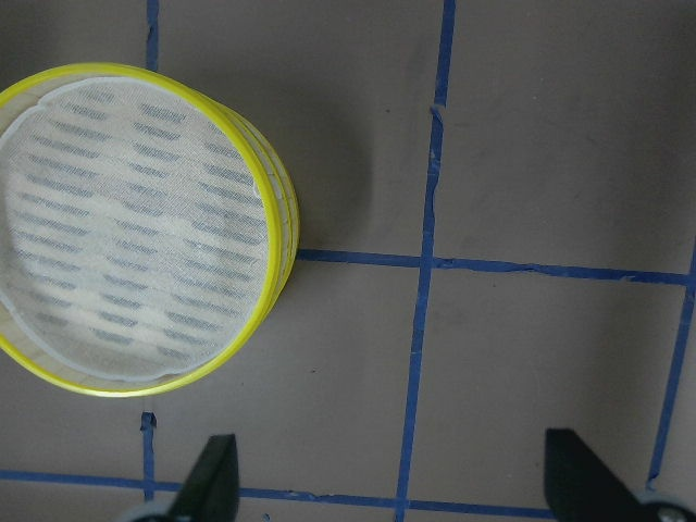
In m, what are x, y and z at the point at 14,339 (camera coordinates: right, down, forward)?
(-0.237, 0.057, 0.348)

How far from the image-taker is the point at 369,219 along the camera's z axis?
1.437ft

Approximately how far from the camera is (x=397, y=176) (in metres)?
0.432

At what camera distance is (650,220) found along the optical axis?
0.434 meters

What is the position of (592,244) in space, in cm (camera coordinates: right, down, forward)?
(20.7, -1.2, 43.8)

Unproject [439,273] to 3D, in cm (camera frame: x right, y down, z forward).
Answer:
(7.6, 1.4, 44.5)

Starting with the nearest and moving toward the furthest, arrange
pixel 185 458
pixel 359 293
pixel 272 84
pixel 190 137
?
1. pixel 190 137
2. pixel 272 84
3. pixel 359 293
4. pixel 185 458

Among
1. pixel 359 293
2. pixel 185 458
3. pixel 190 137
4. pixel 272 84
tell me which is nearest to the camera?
pixel 190 137

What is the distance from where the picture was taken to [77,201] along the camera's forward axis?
35.7cm

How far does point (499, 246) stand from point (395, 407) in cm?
17.6

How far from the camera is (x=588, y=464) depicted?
0.403 ft

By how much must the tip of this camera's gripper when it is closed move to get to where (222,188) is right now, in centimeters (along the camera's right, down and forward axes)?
(-10.4, -10.9, 19.6)

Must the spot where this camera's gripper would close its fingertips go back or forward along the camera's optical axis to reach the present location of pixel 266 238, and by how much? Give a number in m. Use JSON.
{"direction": "forward", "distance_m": 0.198}

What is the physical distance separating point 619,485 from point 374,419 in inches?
14.66

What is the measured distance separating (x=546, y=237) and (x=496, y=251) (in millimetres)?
45

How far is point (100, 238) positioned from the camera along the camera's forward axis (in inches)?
14.30

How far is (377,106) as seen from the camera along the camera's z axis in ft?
1.384

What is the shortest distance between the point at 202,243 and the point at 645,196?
36.8 centimetres

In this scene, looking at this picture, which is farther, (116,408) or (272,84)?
(116,408)

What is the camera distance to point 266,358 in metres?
0.461

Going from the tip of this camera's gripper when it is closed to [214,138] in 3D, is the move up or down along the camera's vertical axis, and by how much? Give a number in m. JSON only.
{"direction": "up", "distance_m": 0.142}

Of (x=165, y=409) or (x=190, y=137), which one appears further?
(x=165, y=409)

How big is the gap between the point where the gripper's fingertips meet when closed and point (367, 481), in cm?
35.6

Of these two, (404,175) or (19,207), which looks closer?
(19,207)

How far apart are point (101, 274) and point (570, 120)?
1.284ft

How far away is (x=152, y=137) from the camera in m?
0.351

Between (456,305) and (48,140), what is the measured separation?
0.343m
